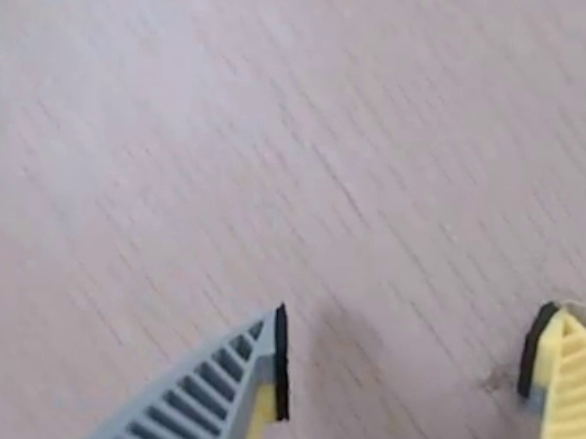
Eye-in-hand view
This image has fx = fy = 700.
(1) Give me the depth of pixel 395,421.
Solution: ~5.0 inches
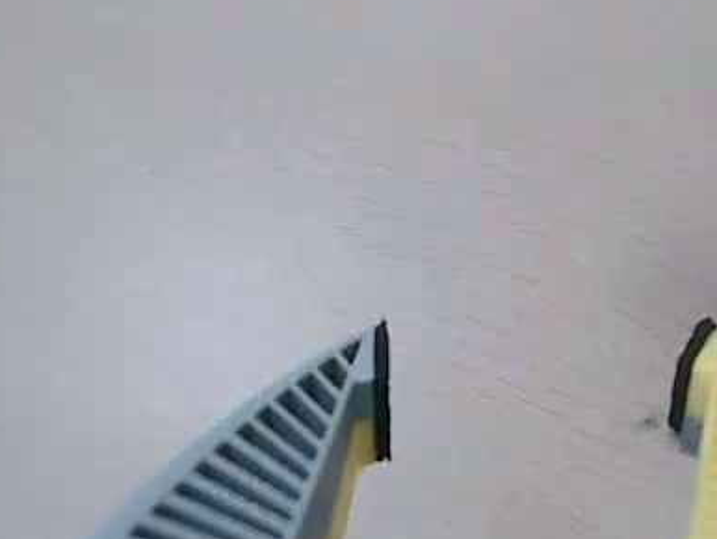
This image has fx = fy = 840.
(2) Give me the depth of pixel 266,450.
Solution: ~4.0 inches
